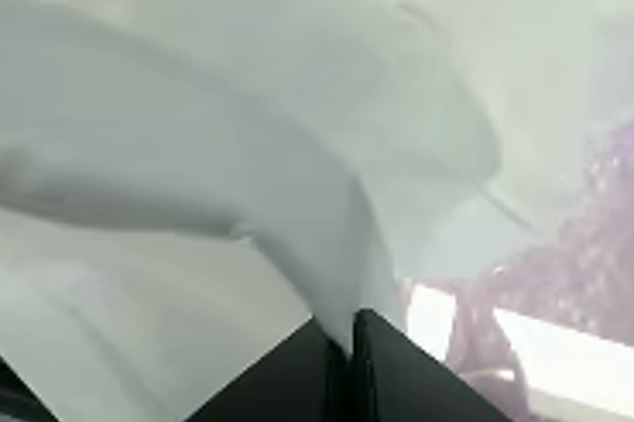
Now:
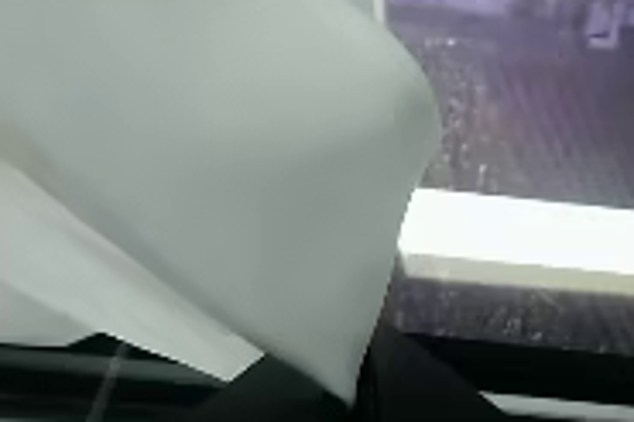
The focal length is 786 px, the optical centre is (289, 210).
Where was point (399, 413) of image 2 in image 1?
on the gripper
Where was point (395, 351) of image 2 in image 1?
on the gripper
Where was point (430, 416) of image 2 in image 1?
on the gripper
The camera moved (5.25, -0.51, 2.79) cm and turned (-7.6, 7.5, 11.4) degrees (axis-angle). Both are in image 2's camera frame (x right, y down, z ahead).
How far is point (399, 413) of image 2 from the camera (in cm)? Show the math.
In image 1: it moves with the camera, so can't triangulate
Estimated depth ≈ 12.0 cm
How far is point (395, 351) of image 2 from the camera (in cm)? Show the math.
In image 1: it moves with the camera, so can't triangulate
Estimated depth ≈ 14.3 cm
